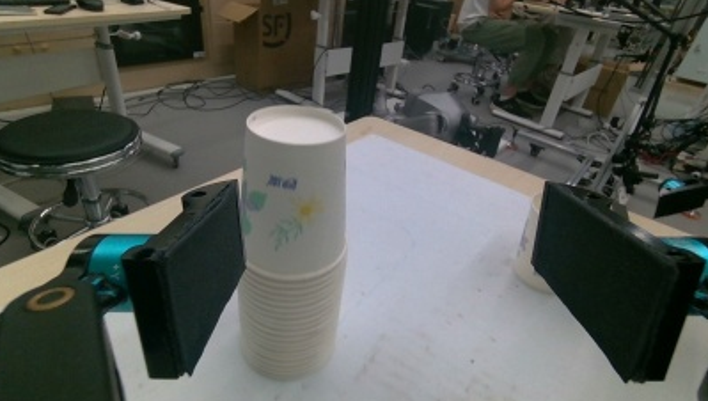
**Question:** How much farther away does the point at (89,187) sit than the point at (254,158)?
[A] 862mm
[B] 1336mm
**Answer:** A

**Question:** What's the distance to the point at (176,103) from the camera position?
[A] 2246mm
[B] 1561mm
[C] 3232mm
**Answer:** A

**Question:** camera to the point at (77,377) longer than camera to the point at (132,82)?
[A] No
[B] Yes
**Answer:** A

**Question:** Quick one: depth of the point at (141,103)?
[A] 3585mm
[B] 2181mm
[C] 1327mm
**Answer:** B

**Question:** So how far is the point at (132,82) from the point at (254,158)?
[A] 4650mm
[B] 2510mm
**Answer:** B

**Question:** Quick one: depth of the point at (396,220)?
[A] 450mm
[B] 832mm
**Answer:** A

